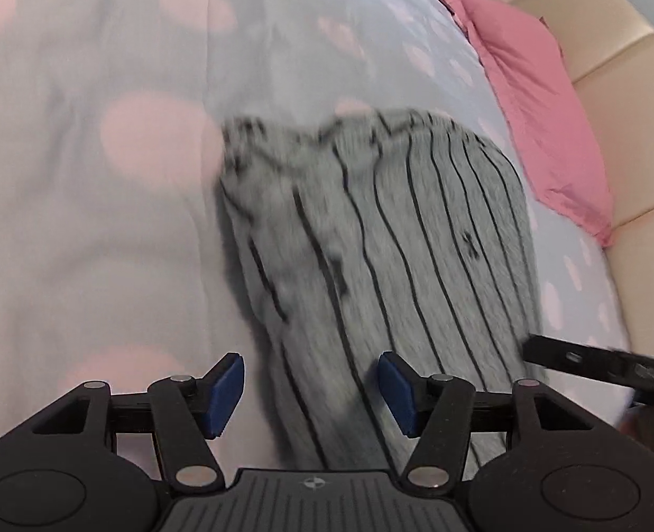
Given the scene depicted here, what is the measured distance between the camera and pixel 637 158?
795mm

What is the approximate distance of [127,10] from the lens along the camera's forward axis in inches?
8.06

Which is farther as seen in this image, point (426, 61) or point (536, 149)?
point (536, 149)

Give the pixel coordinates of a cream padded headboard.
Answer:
[629,62]

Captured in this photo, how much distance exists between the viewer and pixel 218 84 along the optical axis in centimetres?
23.2

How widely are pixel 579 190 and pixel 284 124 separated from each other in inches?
28.34

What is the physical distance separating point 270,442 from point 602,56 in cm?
132.8

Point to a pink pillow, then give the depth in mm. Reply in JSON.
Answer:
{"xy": [539, 109], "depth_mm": 725}

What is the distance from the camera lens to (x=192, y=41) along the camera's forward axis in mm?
232

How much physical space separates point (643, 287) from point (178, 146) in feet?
3.48

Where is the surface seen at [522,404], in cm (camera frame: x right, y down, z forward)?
(4.6, 3.2, 8.1)

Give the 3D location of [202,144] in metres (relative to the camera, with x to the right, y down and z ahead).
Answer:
(-0.069, -0.068, 0.206)

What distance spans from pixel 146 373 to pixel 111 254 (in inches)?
2.12

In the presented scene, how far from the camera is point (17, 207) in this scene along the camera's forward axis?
13.0 centimetres

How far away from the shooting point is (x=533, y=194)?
60.5cm

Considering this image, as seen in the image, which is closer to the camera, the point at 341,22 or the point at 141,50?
the point at 141,50

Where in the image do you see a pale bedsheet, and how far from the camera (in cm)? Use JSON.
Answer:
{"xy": [46, 231], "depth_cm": 13.7}

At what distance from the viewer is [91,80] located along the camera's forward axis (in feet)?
0.56

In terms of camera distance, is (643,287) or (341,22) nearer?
(341,22)

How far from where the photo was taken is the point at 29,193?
0.14 meters
